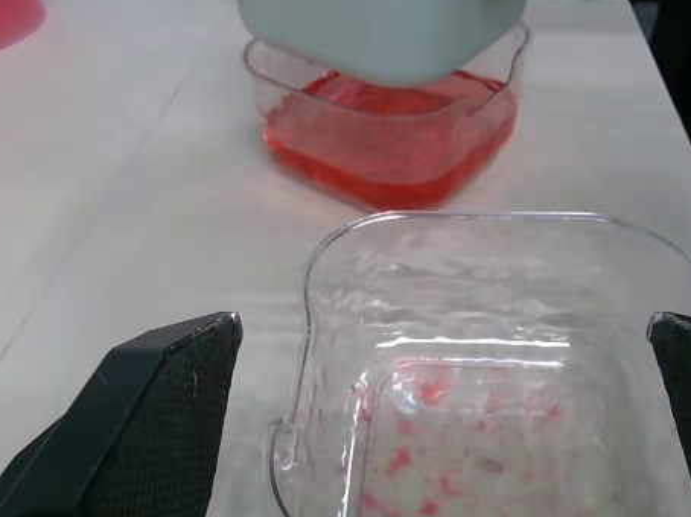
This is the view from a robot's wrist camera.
Which is closer to where the photo was taken from, the spot at pixel [687, 186] or the spot at pixel [353, 291]? the spot at pixel [353, 291]
Work out how far the spot at pixel [565, 353] is from the camera's viewpoint. ~27.6 centimetres
How much further from the lens than the spot at pixel [573, 193] is the spot at pixel [181, 117]? ~10.0 centimetres
